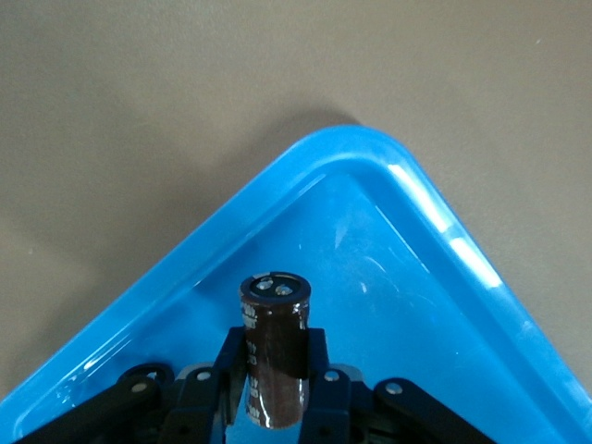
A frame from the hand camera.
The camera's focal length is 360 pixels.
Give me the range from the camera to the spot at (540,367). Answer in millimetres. 176 millimetres
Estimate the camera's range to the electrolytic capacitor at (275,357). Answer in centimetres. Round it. 14 centimetres
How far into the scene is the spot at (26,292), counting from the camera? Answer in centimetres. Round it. 19 centimetres
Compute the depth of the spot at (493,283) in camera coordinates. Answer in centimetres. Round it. 16 centimetres
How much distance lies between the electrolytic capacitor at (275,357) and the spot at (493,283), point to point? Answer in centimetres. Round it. 10 centimetres
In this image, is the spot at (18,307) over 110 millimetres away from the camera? Yes
